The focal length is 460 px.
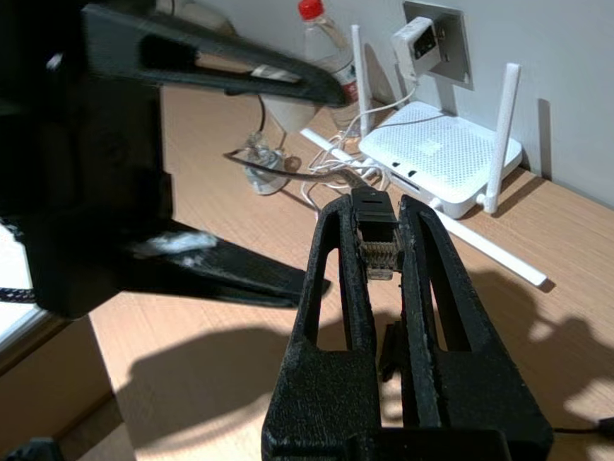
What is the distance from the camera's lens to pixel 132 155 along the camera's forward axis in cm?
17.3

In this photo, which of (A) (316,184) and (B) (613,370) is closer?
(B) (613,370)

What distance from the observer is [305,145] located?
0.750 meters

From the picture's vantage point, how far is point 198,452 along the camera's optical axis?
19.01 inches

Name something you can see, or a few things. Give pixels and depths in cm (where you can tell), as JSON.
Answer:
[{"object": "grey wall socket", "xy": [451, 49], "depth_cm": 51.7}, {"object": "white router", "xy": [442, 154], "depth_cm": 56.7}, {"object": "white adapter", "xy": [415, 42], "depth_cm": 51.5}, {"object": "red-capped water bottle", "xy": [326, 42]}]

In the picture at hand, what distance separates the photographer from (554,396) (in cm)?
37.9

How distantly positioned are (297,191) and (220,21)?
68.8 centimetres

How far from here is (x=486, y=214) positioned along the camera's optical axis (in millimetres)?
524

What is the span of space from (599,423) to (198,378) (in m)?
0.407

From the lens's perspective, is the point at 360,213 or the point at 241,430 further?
the point at 241,430

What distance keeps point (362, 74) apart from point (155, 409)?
0.492m

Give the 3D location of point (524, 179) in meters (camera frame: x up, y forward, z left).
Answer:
(0.062, 0.535, -0.261)

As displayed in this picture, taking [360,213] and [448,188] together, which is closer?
[360,213]

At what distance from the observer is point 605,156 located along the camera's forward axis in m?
0.436

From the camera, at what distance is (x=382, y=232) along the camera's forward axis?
0.115 metres

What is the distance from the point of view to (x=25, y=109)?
0.137 m

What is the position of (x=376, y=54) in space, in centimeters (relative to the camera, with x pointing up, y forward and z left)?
(26.0, 67.2, -10.4)

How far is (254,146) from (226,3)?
1.868 ft
